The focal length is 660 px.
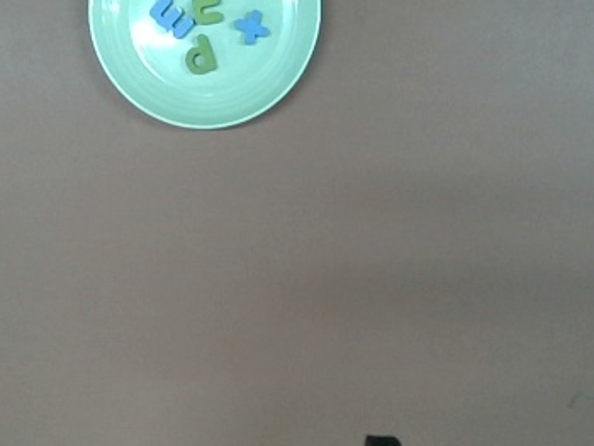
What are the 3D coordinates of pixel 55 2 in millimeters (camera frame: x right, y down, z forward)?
(-218, -199, 569)

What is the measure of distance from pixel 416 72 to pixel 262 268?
22.8 centimetres

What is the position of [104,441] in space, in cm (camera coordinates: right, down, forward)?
(-19.4, 22.1, 64.3)

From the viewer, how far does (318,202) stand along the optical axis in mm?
621

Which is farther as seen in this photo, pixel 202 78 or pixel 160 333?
pixel 160 333

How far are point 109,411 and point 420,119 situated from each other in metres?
0.410

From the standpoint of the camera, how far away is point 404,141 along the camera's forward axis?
61.8 cm

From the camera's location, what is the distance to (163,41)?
1.901 feet

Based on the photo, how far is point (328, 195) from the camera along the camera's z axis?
24.44 inches

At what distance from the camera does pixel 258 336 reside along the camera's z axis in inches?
25.13

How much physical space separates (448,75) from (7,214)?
0.428 meters

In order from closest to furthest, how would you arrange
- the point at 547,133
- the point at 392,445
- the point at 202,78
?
1. the point at 392,445
2. the point at 202,78
3. the point at 547,133

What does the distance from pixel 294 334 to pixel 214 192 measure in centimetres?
15.8

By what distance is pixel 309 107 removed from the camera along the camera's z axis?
0.605 metres

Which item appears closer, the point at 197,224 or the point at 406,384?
the point at 197,224

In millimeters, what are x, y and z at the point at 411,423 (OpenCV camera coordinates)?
(111, 197, 666)

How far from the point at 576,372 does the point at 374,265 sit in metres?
0.224

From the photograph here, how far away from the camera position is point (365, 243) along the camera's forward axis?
0.632 m

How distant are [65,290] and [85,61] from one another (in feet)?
0.715

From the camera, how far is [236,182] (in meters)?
0.611

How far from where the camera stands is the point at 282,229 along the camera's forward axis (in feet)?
2.042

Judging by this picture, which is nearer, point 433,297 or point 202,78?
point 202,78

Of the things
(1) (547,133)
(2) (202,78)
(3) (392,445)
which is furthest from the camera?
(1) (547,133)
